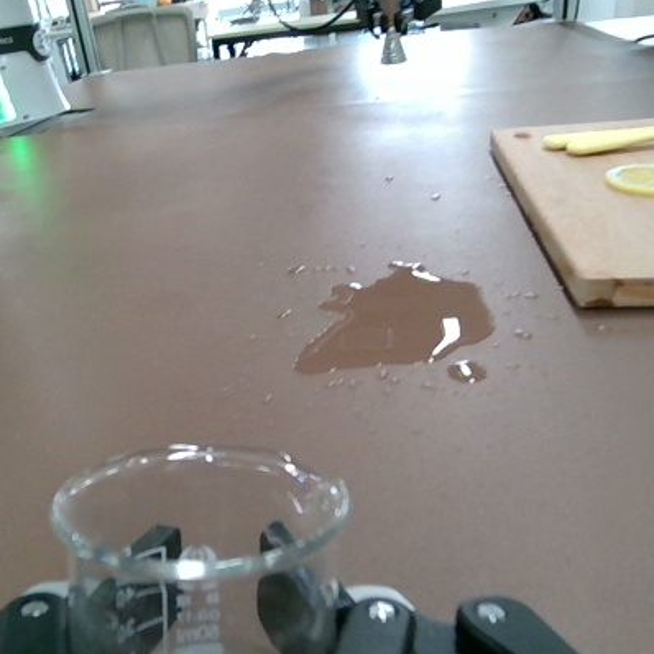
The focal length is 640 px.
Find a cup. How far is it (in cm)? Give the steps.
Position in the image: (202, 571)
Edges: (71, 580), (336, 580)
Size in the image = 336 − 71 = 265 px
Real size ≈ 4.6 cm
Depth = focal length × real size / size in the image = 640 × 4.6 / 265 = 11.1 cm
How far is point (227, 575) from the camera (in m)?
0.102
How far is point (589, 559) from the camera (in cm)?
19.6
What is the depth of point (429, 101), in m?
0.839
